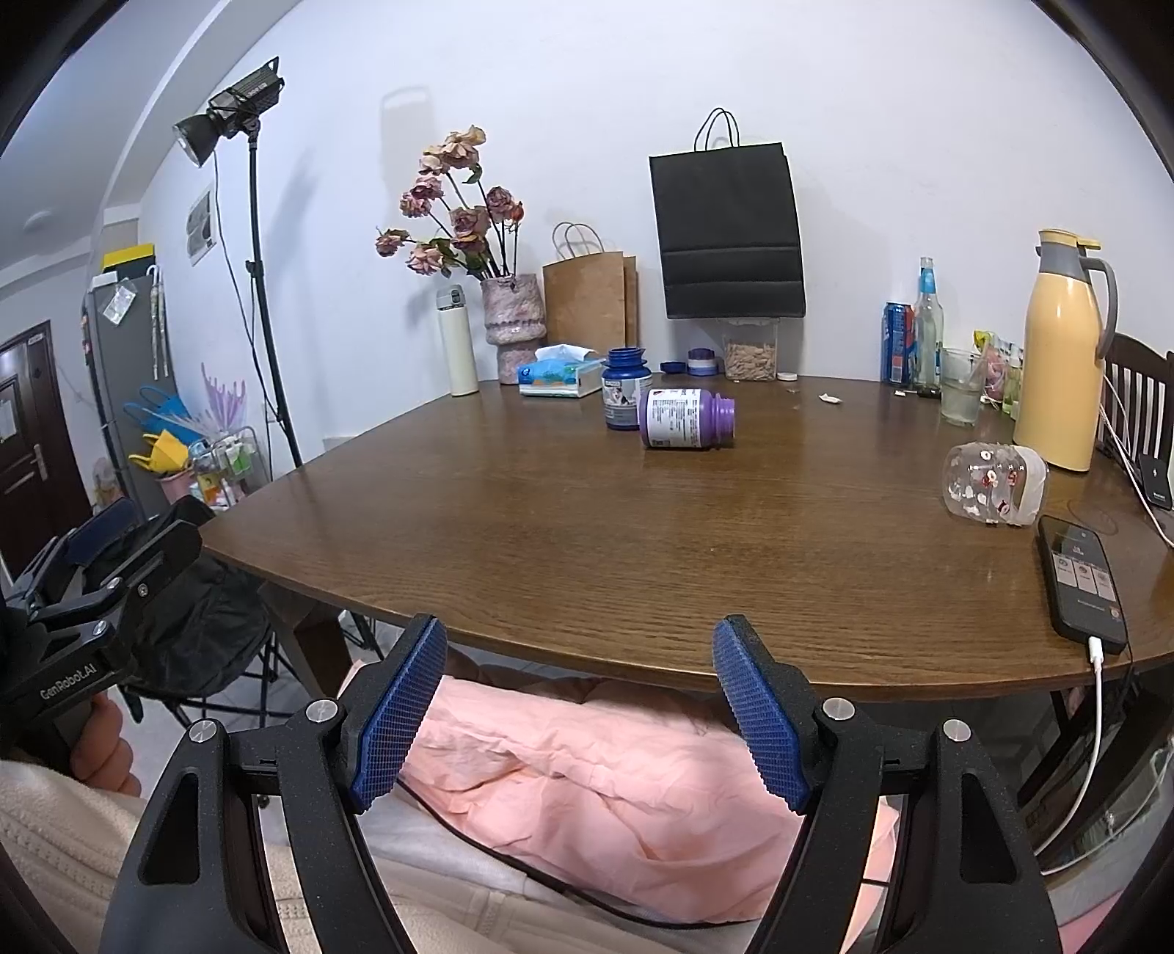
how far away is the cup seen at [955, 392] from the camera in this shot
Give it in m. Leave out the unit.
0.477
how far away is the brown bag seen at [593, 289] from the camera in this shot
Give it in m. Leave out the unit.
0.833
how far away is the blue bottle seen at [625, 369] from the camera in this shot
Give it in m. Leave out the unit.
0.534
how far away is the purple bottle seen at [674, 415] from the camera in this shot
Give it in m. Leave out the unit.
0.452
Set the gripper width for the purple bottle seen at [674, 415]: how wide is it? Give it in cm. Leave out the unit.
6.2
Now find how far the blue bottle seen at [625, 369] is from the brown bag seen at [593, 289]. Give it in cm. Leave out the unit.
39.6
